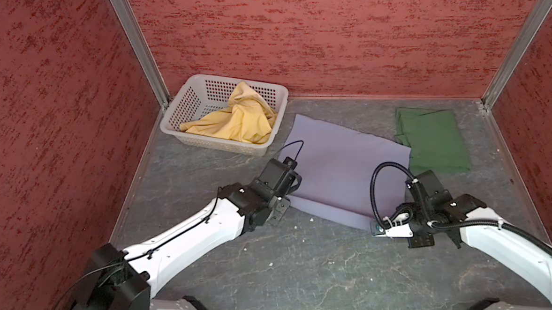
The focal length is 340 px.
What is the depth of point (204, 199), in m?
0.989
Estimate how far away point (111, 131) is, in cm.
96.4
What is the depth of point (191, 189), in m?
0.998
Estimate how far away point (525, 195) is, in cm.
105.9
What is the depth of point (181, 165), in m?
1.064
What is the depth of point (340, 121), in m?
1.186
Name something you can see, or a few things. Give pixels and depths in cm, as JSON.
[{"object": "white plastic laundry basket", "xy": [240, 115], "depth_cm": 98.6}, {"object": "yellow skirt", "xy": [248, 118], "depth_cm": 98.9}]
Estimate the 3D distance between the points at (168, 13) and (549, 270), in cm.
108.6
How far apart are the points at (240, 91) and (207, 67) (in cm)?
15.5
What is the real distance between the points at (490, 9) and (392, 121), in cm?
44.9
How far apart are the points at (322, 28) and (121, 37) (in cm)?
61.0
